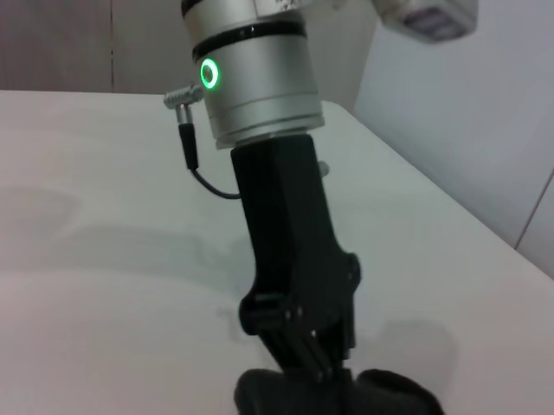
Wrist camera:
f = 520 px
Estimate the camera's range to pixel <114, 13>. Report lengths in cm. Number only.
175.9
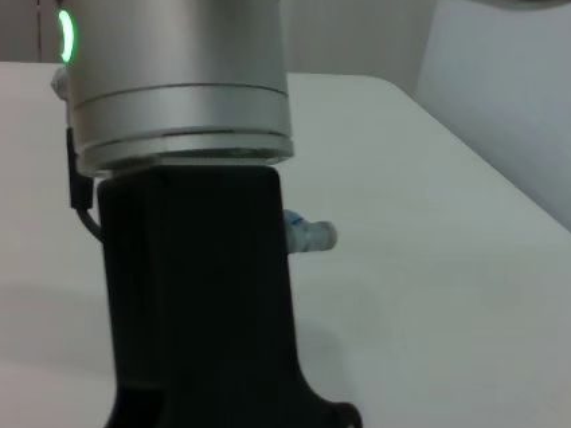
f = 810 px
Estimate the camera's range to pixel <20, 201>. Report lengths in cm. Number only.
50.9
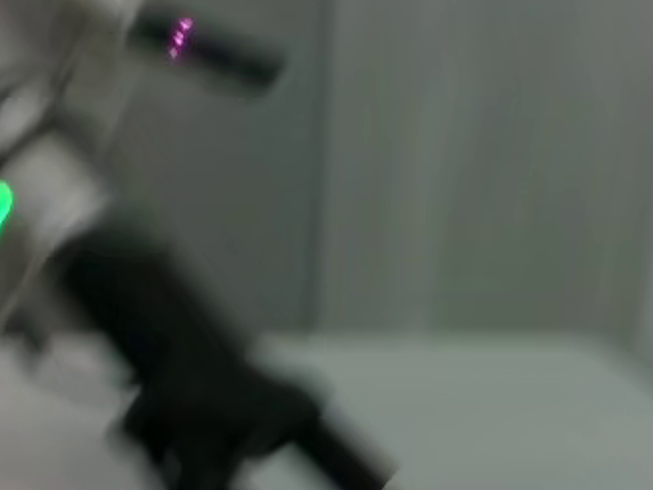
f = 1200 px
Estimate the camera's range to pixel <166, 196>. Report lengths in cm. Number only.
200.4
